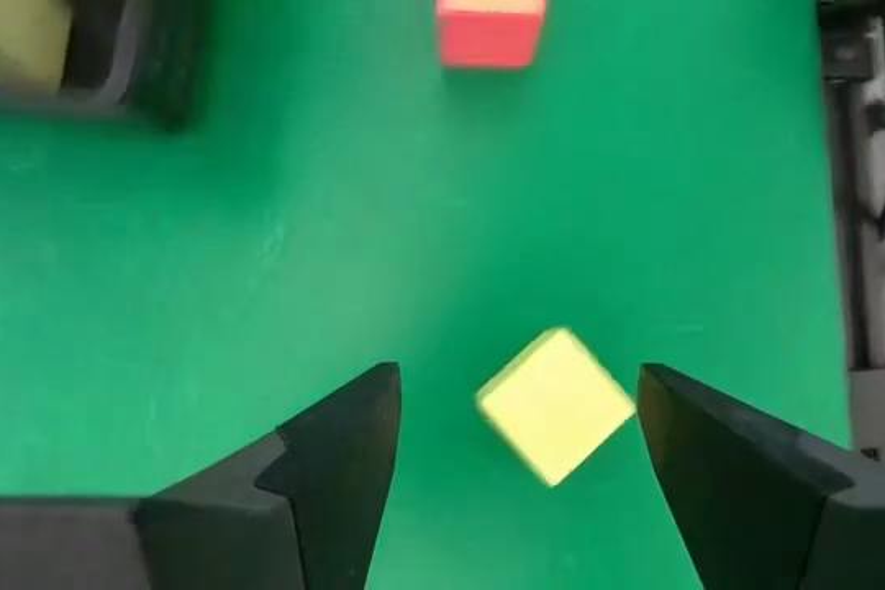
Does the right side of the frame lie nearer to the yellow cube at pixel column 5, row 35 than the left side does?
no
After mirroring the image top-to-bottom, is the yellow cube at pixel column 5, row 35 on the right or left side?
left
